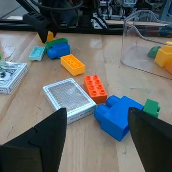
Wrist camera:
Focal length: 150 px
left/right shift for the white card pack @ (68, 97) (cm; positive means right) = -3.6
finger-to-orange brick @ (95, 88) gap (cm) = 19.4
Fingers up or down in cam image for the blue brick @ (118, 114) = down
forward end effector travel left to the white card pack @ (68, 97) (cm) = 16.1
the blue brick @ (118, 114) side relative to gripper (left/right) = right
